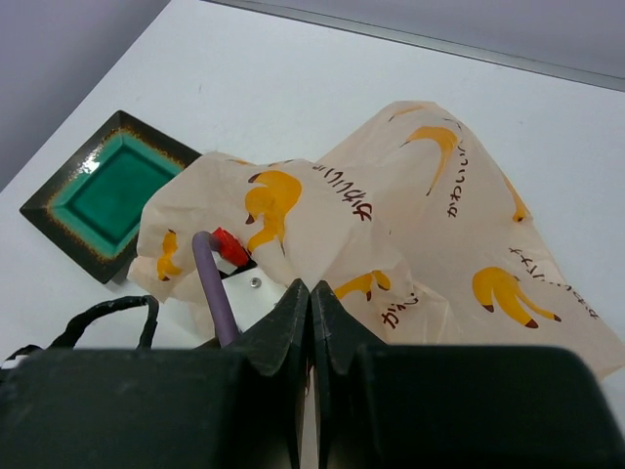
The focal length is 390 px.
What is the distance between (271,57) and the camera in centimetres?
60.3

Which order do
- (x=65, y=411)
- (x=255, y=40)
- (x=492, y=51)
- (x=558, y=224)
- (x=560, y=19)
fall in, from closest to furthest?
(x=65, y=411) < (x=558, y=224) < (x=560, y=19) < (x=492, y=51) < (x=255, y=40)

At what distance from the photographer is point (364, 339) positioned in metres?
0.09

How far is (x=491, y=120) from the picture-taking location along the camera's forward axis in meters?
0.49

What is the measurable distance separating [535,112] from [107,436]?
0.58 meters

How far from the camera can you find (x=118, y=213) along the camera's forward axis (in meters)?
0.51

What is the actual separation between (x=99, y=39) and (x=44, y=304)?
480mm

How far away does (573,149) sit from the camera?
1.506 feet

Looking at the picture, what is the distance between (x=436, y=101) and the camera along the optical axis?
1.706 ft

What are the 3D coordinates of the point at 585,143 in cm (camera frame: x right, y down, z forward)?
(33.5, -10.9, 46.1)

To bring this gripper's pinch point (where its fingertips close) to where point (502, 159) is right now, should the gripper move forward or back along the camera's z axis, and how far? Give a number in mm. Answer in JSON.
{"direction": "forward", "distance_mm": 319}

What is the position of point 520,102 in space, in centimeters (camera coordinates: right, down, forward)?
(27.8, -17.1, 50.0)

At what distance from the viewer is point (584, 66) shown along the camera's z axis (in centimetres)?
51.8

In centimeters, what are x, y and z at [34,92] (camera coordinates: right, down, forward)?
(-44.7, -22.9, 61.9)

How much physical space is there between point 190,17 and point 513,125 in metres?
0.57

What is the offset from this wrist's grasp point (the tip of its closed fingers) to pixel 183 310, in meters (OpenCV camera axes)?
(-0.146, 0.069, 0.295)

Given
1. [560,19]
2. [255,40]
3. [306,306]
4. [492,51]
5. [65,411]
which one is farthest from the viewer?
[255,40]

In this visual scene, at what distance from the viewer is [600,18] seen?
1.525ft

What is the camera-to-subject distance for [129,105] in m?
0.61

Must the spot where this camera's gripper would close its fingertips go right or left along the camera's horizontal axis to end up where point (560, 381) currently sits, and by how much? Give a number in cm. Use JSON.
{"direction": "right", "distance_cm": 2.0}

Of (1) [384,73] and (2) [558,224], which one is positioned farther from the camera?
(1) [384,73]

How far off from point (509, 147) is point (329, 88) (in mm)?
255

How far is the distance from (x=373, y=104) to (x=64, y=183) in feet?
1.48

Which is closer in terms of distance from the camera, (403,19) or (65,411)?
(65,411)

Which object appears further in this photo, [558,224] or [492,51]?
[492,51]

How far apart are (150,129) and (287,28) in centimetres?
27.7

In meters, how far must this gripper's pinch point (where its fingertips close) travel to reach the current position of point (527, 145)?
0.44
